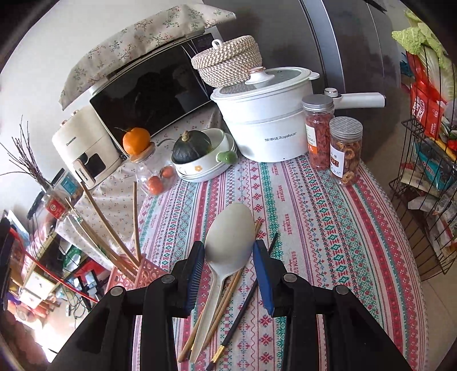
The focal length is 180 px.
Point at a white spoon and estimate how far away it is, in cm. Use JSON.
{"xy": [230, 237], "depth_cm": 11.8}
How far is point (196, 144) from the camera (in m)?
0.388
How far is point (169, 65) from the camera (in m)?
0.398
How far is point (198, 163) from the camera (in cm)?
37.7
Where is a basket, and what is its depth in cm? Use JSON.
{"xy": [224, 64], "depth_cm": 29.2}
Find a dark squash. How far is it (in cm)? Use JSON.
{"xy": [192, 144], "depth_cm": 38.7}
